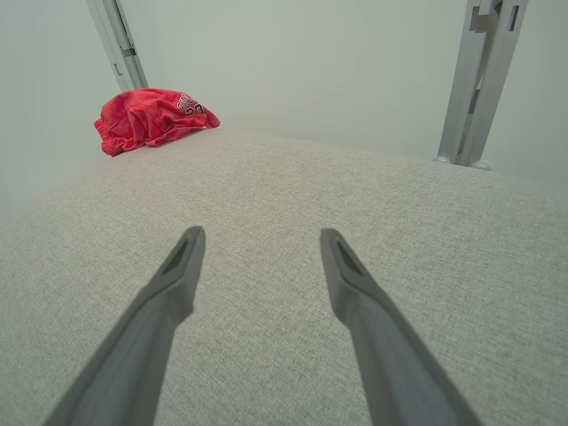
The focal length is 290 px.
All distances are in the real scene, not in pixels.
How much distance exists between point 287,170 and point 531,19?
0.452m

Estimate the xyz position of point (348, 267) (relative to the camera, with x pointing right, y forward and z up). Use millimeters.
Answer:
(19, 91, -17)

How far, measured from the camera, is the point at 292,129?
2.612 ft

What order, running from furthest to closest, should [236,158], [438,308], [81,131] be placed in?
1. [81,131]
2. [236,158]
3. [438,308]

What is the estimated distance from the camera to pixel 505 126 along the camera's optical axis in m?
0.554

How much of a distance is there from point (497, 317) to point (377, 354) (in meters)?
0.166

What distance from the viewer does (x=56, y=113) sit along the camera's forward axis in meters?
0.786

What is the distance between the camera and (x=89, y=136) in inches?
34.51

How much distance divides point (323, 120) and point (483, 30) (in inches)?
13.27

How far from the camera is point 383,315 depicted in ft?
0.241

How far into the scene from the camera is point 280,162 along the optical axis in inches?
15.44

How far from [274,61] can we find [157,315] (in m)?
0.760

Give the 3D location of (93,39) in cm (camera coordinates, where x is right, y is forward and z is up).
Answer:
(-58.3, 81.6, 53.7)

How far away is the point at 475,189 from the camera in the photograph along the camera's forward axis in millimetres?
305

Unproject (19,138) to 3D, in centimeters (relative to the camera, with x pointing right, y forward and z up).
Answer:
(-74.2, 72.4, 21.2)

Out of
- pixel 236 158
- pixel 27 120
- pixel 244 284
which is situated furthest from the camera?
pixel 27 120

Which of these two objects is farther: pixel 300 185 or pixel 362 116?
pixel 362 116

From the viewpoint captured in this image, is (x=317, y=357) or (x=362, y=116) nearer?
(x=317, y=357)

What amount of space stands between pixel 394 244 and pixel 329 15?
0.555 meters

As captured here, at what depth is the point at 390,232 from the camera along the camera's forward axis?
0.256 metres

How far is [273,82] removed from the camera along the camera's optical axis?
74.8cm

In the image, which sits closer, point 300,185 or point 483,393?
point 483,393

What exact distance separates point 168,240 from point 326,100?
0.556 metres
